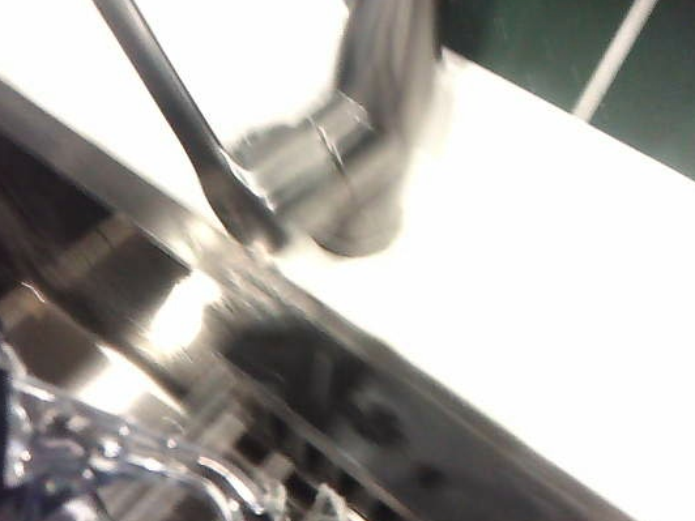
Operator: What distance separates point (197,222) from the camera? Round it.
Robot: 28 centimeters
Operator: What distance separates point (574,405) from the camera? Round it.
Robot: 25 centimeters
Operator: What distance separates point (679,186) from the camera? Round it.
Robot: 26 centimeters
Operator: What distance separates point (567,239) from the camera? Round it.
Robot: 30 centimeters
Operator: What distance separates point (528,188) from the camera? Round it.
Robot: 29 centimeters
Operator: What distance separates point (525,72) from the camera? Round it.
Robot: 27 centimeters
